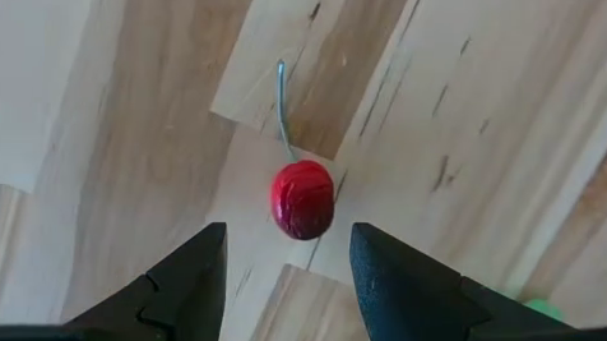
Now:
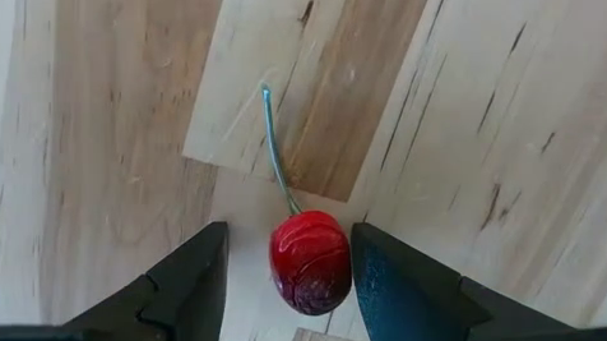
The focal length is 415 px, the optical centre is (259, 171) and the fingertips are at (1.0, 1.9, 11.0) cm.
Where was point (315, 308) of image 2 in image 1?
[305, 233]
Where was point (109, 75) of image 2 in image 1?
[161, 43]
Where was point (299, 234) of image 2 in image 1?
[296, 174]
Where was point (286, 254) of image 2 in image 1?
[285, 188]
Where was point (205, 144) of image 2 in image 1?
[229, 104]
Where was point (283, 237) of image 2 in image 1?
[284, 176]
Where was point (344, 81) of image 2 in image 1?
[338, 66]
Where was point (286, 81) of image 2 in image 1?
[294, 61]
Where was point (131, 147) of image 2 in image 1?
[171, 101]
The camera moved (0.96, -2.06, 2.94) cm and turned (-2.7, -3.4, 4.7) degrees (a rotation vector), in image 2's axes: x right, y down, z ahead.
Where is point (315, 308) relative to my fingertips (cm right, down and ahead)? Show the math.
Same point in image 1: (305, 233)
Lens distortion: small
Without the rotation = (305, 233) rotated by (2.7, 3.4, -4.7) degrees = (334, 209)
Parallax in y = 209 - 308 = -99 px
Pixels from centre = 209 - 171 = 38 px
Depth = (focal length * move down - pixels from centre * move ahead) / parallax = (415 * (-2.06) - 38 * 2.94) / (-99) = (-854.9 - 111.72) / (-99) = -966.62 / (-99) = 9.8 cm
Right of the camera = (x - centre x) * depth / focal length = (315 - 259) * 9.8 / 415 = 1.3 cm
Down from the camera = (y - centre y) * depth / focal length = (308 - 171) * 9.8 / 415 = 3.2 cm
From the fingertips = (right, down, depth) - fingertips = (1.3, 3.2, 9.8) - (1.0, 1.9, 11.0) = (0.3, 1.3, -1.2) cm
Between the fingers? yes
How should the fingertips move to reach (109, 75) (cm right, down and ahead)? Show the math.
Same point in image 1: (161, 43)
Lens distortion: small
Without the rotation = (161, 43) rotated by (2.7, 3.4, -4.7) degrees = (174, 31)
Parallax in x = 174 - 109 = 65 px
Pixels from centre = 174 - 259 = -85 px
Depth = (focal length * move right - pixels from centre * move ahead) / parallax = (415 * 0.96 - (-85) * 2.94) / 65 = (398.4 - (-249.9)) / 65 = 648.3 / 65 = 10.0 cm
Right of the camera = (x - centre x) * depth / focal length = (109 - 259) * 10.0 / 415 = -3.6 cm
Down from the camera = (y - centre y) * depth / focal length = (75 - 171) * 10.0 / 415 = -2.3 cm
From the fingertips = (right, down, depth) - fingertips = (-3.6, -2.3, 10.0) - (1.0, 1.9, 11.0) = (-4.6, -4.2, -1.0) cm
Between the fingers? no
